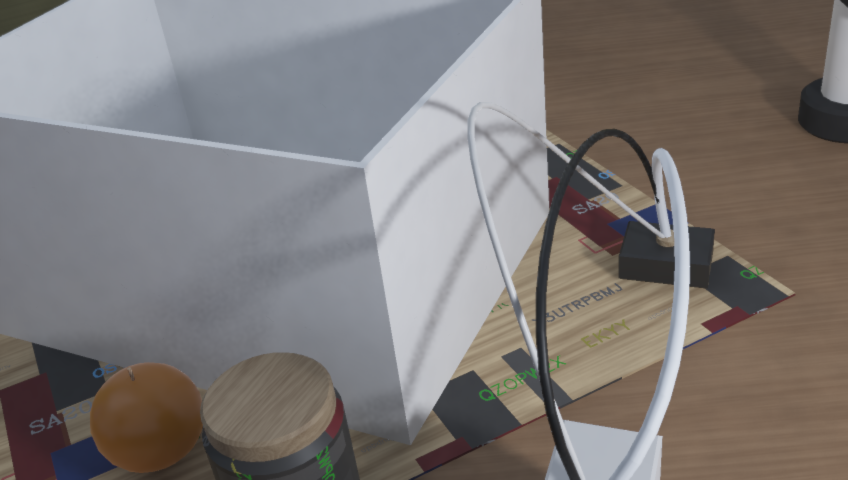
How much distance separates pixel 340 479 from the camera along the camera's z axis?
1.754 ft

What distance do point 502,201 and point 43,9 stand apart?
2394mm

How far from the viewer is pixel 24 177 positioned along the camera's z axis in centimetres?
64.6

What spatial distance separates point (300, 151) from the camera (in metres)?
0.929

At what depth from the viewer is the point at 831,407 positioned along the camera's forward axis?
0.621m

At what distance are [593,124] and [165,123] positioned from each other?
44.7 cm

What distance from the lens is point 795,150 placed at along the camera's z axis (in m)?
0.896

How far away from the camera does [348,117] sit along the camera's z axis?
2.881ft

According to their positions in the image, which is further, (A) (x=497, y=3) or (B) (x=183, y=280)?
(A) (x=497, y=3)

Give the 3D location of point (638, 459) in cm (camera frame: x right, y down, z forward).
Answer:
(10.4, 10.6, 44.6)

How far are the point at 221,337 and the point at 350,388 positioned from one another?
10.4 cm

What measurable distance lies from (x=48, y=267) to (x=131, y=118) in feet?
0.793

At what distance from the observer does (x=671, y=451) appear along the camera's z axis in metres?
0.605

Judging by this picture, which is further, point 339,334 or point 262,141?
point 262,141

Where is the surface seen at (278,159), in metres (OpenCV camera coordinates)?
(-0.084, -0.046, 0.532)

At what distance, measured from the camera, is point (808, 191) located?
0.836 metres

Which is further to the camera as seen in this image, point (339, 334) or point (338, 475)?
point (339, 334)
